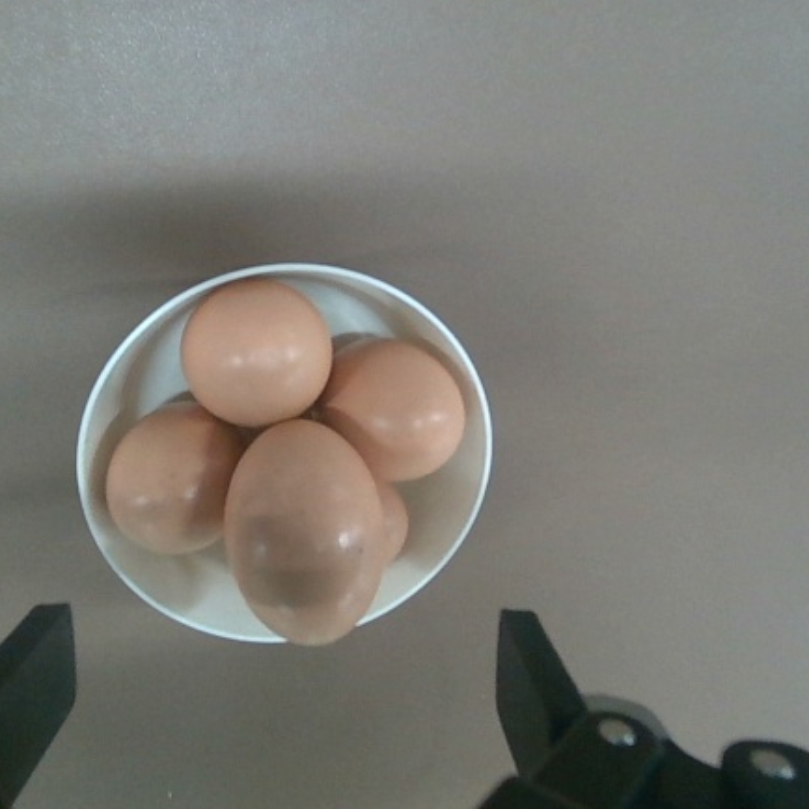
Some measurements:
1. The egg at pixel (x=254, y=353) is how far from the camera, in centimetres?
The camera is 18.8 cm from the egg at pixel (x=254, y=353).
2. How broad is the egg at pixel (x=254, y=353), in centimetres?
4.0 cm wide.
